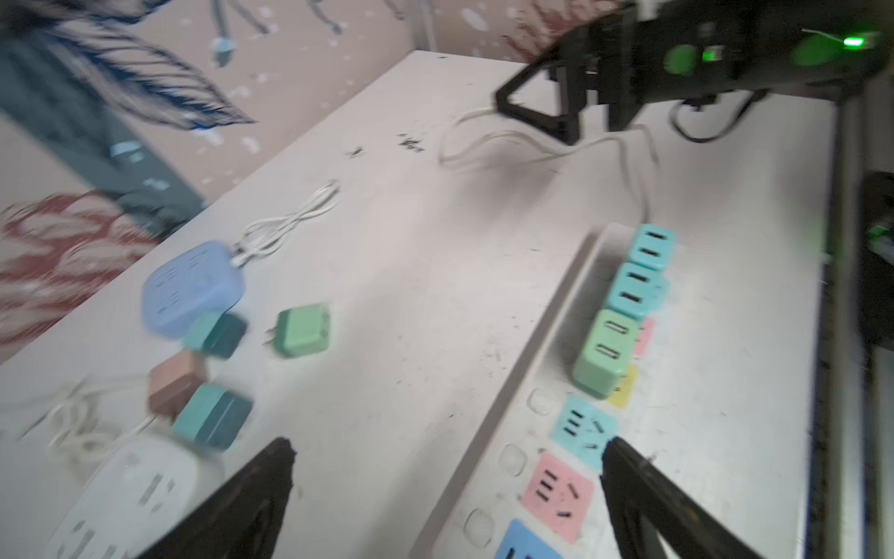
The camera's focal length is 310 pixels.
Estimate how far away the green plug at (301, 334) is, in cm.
28.4
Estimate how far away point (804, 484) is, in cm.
20.3
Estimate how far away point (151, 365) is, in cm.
33.9
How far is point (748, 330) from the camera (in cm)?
26.0
